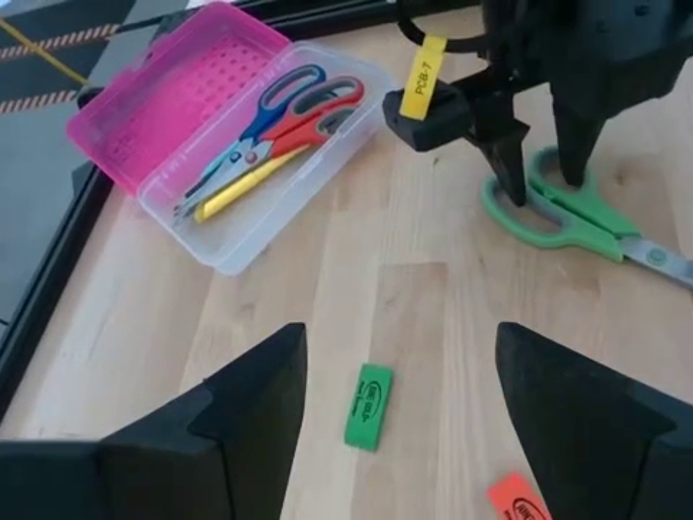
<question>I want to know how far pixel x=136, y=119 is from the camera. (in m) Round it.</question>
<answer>0.49 meters</answer>
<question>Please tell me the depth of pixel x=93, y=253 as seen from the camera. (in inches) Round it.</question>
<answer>17 inches</answer>
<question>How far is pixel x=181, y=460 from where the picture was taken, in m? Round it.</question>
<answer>0.05 meters</answer>
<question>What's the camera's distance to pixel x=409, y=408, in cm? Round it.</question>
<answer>28 centimeters</answer>
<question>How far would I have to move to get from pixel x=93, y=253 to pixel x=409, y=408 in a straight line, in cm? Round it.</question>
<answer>34 centimeters</answer>
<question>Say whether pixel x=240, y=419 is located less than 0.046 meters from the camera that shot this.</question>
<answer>no</answer>
